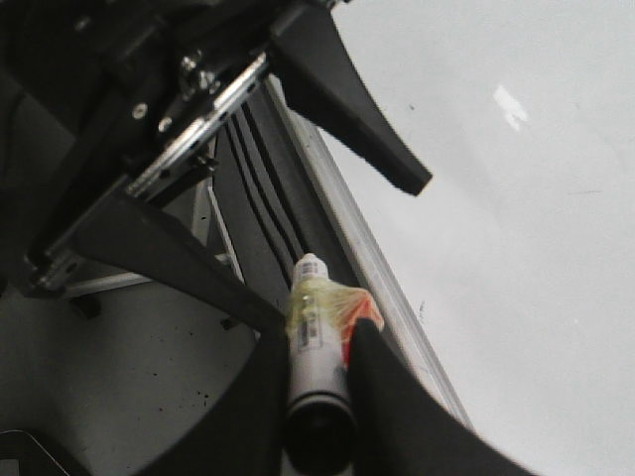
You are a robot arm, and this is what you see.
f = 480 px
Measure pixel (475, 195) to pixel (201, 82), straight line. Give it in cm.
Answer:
About 20.3 cm.
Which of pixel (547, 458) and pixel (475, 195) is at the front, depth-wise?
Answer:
Pixel (547, 458).
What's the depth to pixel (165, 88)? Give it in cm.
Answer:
About 15.7 cm.
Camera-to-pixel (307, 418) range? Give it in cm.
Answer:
About 9.0 cm.
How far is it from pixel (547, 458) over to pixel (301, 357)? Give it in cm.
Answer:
About 22.0 cm.
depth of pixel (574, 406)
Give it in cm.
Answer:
About 25.7 cm.
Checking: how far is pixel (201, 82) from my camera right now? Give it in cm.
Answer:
About 16.0 cm.
